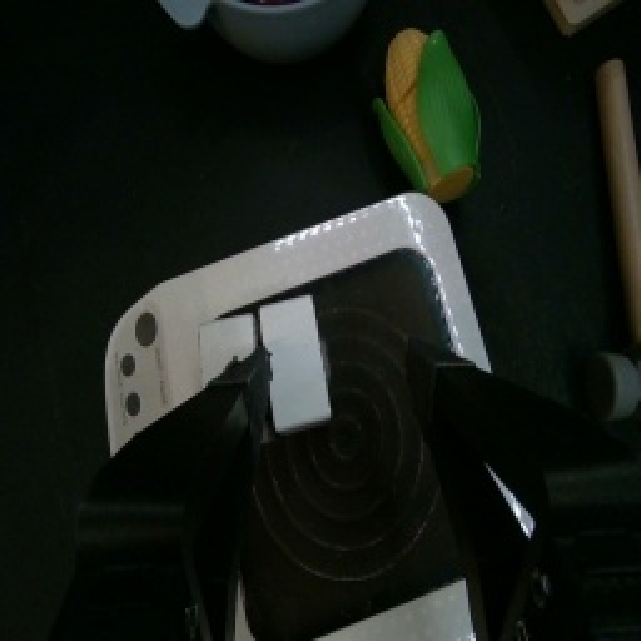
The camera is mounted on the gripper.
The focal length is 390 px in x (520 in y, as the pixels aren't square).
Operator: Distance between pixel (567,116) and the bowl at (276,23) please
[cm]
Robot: About 16.9 cm apart.
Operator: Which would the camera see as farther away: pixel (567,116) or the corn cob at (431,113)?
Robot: Pixel (567,116) sits farther back.
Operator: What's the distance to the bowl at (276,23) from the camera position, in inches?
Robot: Approximately 7.3 in.
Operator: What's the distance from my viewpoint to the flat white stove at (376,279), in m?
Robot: Depth: 0.187 m.
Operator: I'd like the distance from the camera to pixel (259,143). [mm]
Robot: I'd estimate 224 mm.
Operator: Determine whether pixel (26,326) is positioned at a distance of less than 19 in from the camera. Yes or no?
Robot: Yes
